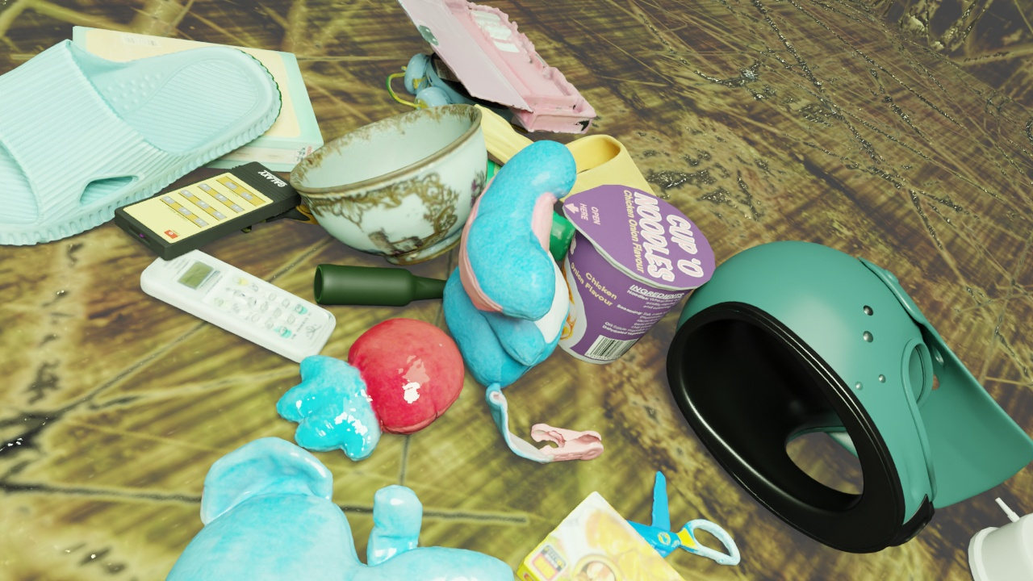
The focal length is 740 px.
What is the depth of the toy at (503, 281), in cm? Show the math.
Edge pixels: (537, 141), (519, 456)
Actual span ≈ 22.8 cm
Apparent span = √((537 - 519)² + (456 - 141)²) = 316 px
Distance from the camera = focal length · actual span / apparent span = 740 · 22.8 / 316 = 53.4 cm
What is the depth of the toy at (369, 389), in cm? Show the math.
Edge pixels: (294, 438), (460, 353)
Actual span ≈ 12.9 cm
Apparent span = √((460 - 294)² + (438 - 353)²) = 186 px
Distance from the camera = focal length · actual span / apparent span = 740 · 12.9 / 186 = 51.3 cm
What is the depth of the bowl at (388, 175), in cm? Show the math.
Edge pixels: (289, 181), (485, 181)
Actual span ≈ 15.9 cm
Apparent span = 485 - 289 = 196 px
Distance from the camera = focal length · actual span / apparent span = 740 · 15.9 / 196 = 60.0 cm
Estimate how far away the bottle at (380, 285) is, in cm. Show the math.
Edge pixels: (313, 283), (445, 285)
Actual span ≈ 10.7 cm
Apparent span = √((445 - 313)² + (285 - 283)²) = 132 px
Distance from the camera = focal length · actual span / apparent span = 740 · 10.7 / 132 = 60.0 cm
